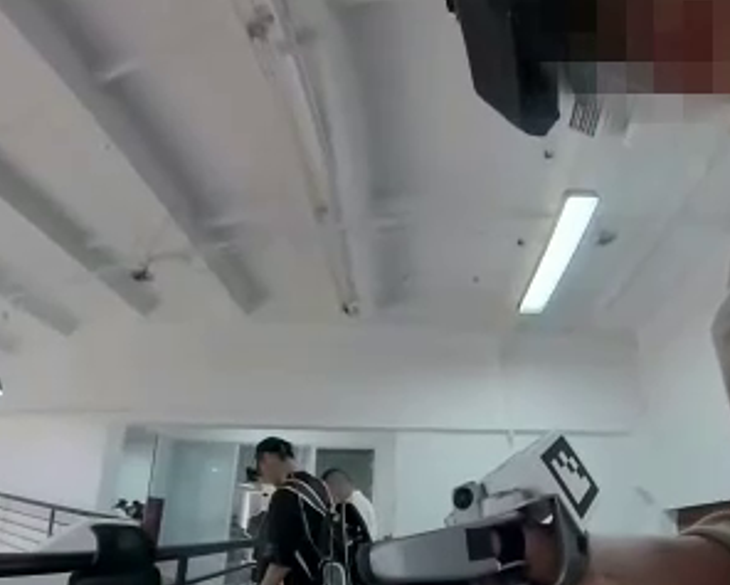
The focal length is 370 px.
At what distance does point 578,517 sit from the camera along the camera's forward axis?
225mm

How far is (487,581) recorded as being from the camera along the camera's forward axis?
8.11 inches

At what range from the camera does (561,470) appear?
0.252m

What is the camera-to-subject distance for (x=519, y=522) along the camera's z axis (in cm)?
21.8

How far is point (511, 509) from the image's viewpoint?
222 millimetres

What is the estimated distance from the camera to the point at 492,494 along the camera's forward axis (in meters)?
0.261

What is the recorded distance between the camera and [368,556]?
185mm

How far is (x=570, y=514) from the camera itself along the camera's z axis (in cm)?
22.3
